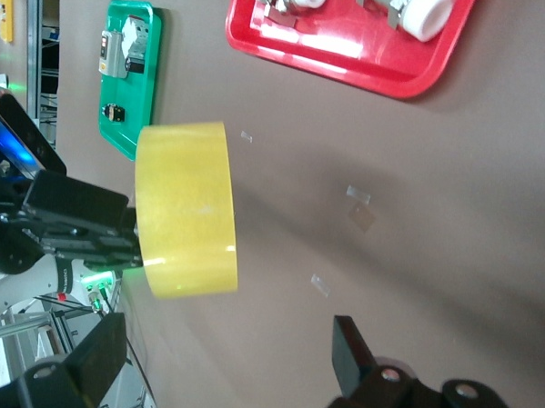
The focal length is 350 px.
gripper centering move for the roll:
left by 3 cm; up by 4 cm
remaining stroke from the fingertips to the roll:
6 cm
